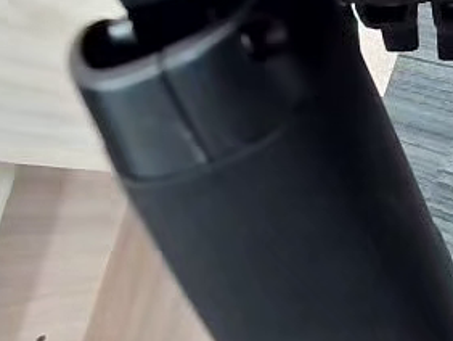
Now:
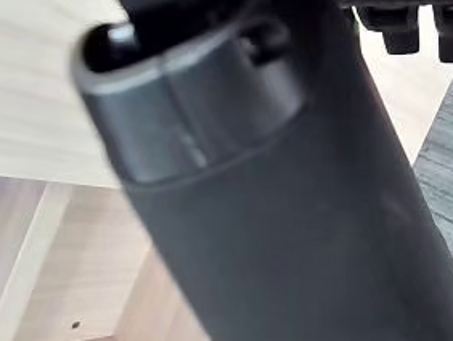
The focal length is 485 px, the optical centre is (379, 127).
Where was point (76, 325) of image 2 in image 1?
[41, 340]
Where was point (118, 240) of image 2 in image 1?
[77, 249]
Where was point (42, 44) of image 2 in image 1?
out of view
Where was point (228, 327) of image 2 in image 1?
on the gripper
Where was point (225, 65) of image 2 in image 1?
on the gripper
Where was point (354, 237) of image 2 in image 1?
on the gripper
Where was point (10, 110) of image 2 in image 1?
out of view
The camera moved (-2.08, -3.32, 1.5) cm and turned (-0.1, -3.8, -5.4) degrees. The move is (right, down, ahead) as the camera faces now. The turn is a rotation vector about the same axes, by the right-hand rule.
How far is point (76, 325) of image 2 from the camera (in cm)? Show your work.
In image 1: (41, 340)
Lens distortion: small
With the camera's turn undone = (41, 340) rotated by (0.1, 3.8, 5.4) degrees = (70, 300)
Shift in y = 300 − 325 = -25 px
Pixels from centre = 300 − 127 = 173 px
Depth = (focal length × move down − pixels from centre × move ahead) / shift = (485 × (-3.32) − 173 × 1.5) / (-25) = (-1610.2 − 259.5) / (-25) = -1869.7 / (-25) = 74.8 cm
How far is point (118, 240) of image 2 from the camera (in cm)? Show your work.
In image 1: (77, 249)
Lens distortion: small
With the camera's turn undone = (77, 249) rotated by (0.1, 3.8, 5.4) degrees = (110, 217)
Shift in y = 217 − 240 = -23 px
Pixels from centre = 217 − 127 = 90 px
Depth = (focal length × move down − pixels from centre × move ahead) / shift = (485 × (-3.32) − 90 × 1.5) / (-23) = (-1610.2 − 135) / (-23) = -1745.2 / (-23) = 75.9 cm
